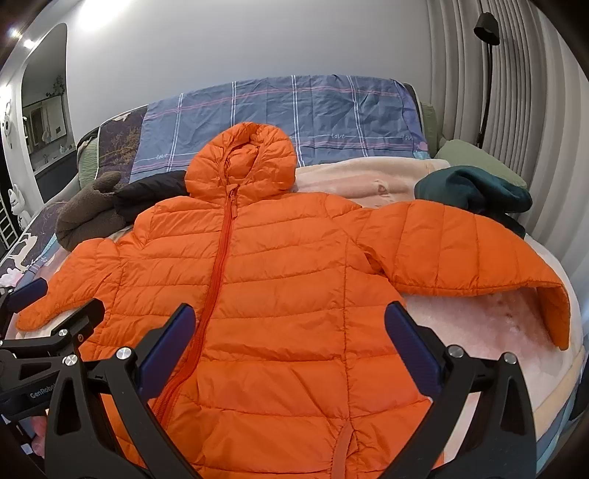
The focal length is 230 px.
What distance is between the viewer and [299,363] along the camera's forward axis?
0.17m

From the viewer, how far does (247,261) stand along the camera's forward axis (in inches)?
11.85

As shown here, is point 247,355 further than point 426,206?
No

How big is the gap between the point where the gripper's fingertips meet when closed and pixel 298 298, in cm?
10.7

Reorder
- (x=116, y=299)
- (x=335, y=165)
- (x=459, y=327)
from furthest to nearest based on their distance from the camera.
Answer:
(x=335, y=165)
(x=116, y=299)
(x=459, y=327)

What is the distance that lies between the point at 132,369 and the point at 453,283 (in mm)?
274

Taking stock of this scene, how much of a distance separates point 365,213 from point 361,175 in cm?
38.0

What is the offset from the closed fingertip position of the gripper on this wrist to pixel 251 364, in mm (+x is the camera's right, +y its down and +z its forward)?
(-37, 73, 45)

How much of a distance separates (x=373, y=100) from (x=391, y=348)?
45.78 inches

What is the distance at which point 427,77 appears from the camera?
3.365 ft

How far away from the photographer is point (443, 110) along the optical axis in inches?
41.33

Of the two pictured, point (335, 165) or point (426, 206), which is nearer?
point (426, 206)

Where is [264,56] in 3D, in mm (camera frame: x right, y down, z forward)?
(-151, -1008, 956)

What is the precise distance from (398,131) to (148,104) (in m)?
1.40

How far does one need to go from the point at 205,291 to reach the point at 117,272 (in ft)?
0.55

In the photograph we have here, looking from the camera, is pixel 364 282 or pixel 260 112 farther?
pixel 260 112

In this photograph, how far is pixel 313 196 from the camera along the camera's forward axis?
401mm

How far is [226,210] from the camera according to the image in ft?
1.29

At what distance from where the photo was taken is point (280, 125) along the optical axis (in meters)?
0.97

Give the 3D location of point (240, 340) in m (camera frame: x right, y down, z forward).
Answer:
(-0.049, 0.097, 0.196)

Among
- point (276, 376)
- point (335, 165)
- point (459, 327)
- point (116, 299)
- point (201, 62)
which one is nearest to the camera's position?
point (276, 376)

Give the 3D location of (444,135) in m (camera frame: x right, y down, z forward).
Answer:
(0.975, -0.654, 1.098)

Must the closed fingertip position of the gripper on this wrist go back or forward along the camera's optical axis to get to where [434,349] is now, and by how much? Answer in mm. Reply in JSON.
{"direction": "back", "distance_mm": 64}

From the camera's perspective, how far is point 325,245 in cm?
29.1

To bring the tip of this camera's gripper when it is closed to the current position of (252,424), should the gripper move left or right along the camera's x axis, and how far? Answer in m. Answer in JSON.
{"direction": "left", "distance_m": 0.031}

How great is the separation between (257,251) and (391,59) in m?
1.45

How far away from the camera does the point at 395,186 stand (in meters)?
0.62
